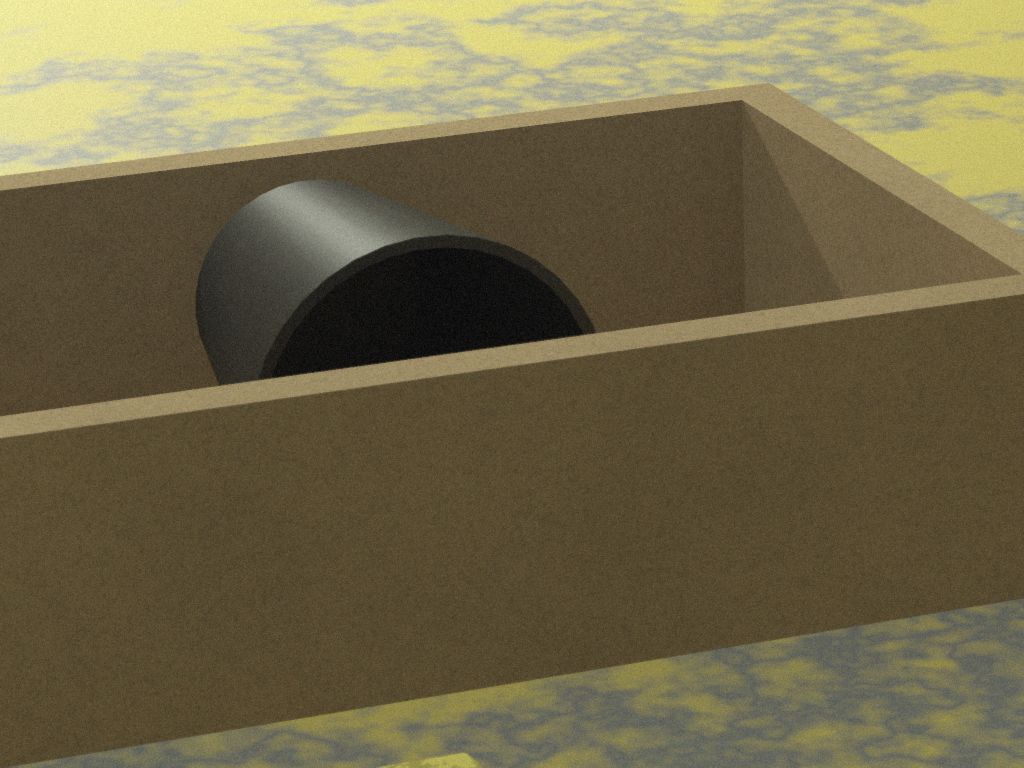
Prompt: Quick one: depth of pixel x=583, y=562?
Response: I'd estimate 87.9 centimetres.

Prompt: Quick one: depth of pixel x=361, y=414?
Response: I'd estimate 85.0 centimetres.

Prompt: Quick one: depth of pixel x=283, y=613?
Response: I'd estimate 85.9 centimetres.

